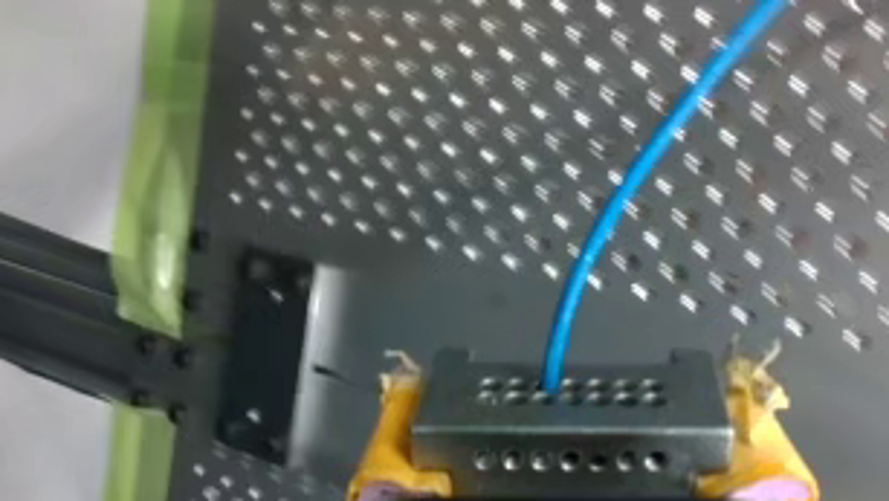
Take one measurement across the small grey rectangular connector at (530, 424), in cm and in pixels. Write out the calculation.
Real size: about 4.3 cm
Edge pixels: (415, 424), (731, 424)
Apparent size = 731 - 415 = 316 px
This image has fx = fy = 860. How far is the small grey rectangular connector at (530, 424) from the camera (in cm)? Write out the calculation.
Depth = focal length * real size / apparent size = 860 * 4.3 / 316 = 11.7 cm
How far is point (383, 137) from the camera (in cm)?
38.0
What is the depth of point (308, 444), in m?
0.413
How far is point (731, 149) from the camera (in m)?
0.308
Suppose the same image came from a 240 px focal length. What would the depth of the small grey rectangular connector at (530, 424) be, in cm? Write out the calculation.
Depth = focal length * real size / apparent size = 240 * 4.3 / 316 = 3.3 cm
